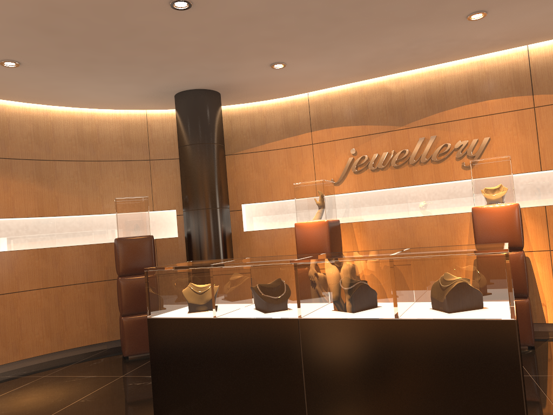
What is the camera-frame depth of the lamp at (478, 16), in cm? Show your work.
Opposite edges: (467, 18), (486, 13)
True size parallel to the image plane ~ 19.4 cm
Size in pixels = sqrt((486 - 467)**2 + (18 - 13)**2) = 20 px
Focal length ~ 480 px
Distance from the camera = focal length * true size / size in pixels = 480 * 19.4 / 20 = 465.6 cm
